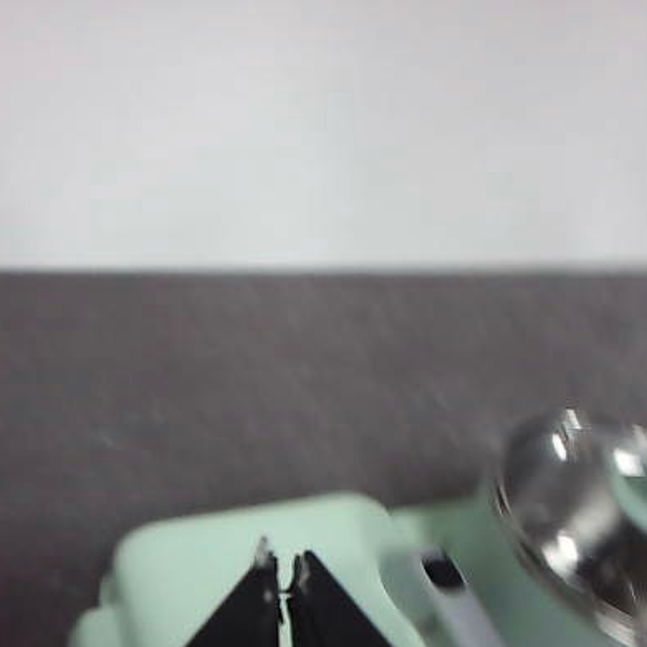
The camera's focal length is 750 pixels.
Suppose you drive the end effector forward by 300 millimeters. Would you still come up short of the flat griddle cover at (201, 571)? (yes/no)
No

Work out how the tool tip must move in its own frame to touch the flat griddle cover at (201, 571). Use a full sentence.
The gripper should go 45 millimeters to the left, 144 millimeters down and 220 millimeters forward.

